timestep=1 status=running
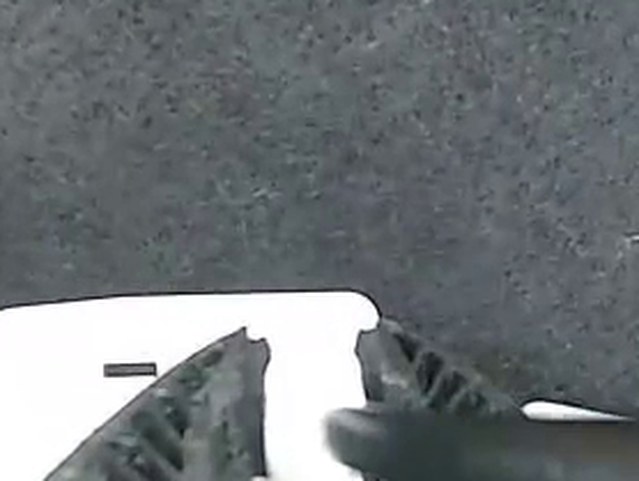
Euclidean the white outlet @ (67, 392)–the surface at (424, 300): 0.05 meters
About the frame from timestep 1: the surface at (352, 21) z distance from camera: 0.15 meters
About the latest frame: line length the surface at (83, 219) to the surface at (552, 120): 0.07 meters
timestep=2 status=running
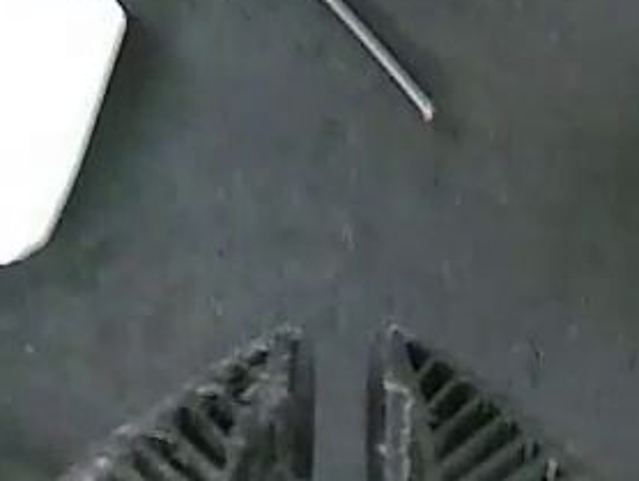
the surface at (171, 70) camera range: 0.19 meters
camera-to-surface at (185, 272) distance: 0.19 meters
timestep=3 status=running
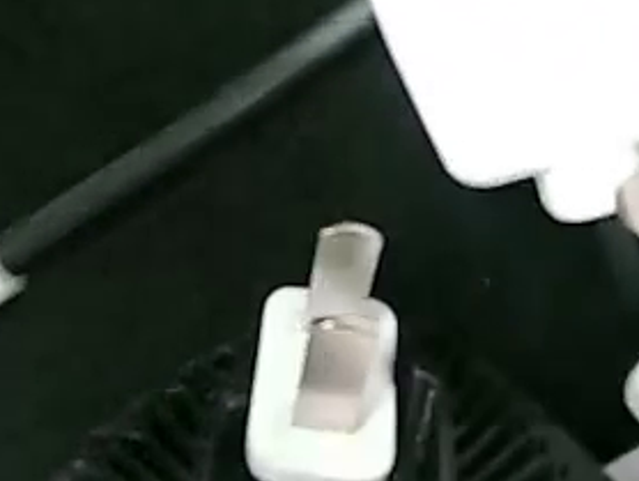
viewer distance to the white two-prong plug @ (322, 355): 0.11 meters
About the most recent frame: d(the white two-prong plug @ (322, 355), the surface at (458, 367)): 0.02 meters
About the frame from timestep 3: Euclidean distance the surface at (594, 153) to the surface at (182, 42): 0.05 meters
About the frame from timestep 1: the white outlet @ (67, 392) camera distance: 0.13 meters
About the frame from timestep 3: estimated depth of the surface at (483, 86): 0.10 meters
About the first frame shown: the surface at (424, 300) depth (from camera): 0.15 meters
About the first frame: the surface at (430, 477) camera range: 0.10 meters
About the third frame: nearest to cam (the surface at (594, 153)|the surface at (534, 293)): the surface at (594, 153)
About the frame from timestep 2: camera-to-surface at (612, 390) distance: 0.19 meters
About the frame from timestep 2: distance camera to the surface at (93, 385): 0.20 meters
